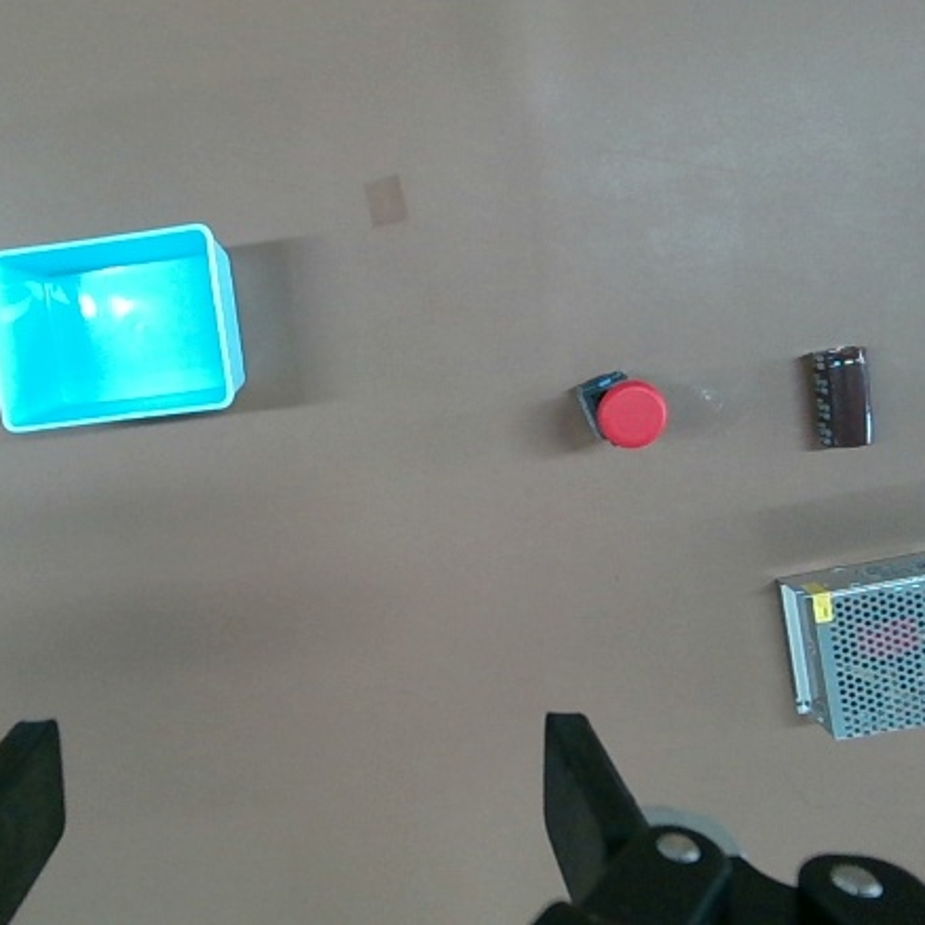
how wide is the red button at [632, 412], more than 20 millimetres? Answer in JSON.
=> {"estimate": true}
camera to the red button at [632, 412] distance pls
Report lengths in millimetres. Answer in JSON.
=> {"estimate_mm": 466}
